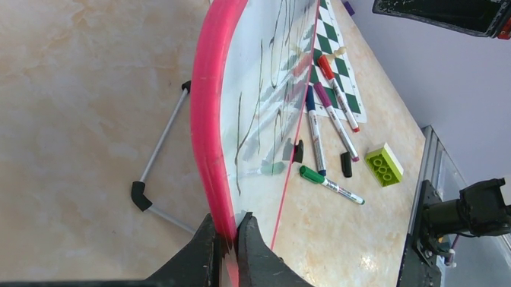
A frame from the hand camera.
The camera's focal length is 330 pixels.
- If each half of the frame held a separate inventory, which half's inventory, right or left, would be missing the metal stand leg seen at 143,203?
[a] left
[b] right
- b
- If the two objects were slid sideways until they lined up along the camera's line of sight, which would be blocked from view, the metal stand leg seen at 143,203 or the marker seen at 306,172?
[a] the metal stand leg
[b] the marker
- b
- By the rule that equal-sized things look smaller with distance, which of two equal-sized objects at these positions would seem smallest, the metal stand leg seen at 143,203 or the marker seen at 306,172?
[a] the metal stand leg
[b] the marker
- b
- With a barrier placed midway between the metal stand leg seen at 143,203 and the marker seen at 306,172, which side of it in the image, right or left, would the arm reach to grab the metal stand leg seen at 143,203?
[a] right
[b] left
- b
